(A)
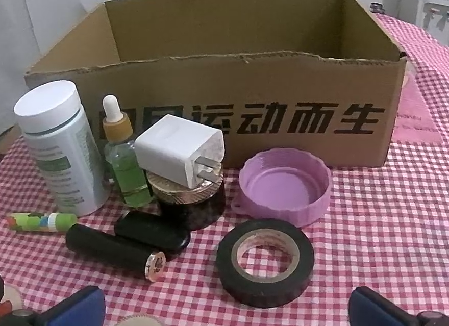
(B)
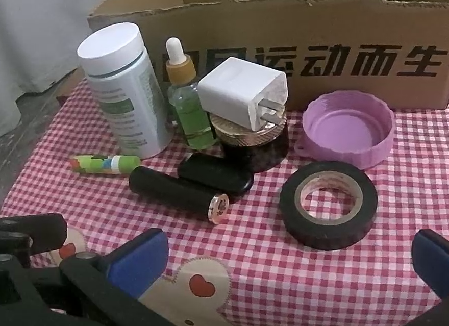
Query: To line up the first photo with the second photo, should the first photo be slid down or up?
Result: up
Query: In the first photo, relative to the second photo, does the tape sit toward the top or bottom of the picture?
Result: bottom
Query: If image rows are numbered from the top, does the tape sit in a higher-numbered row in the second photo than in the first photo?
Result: no
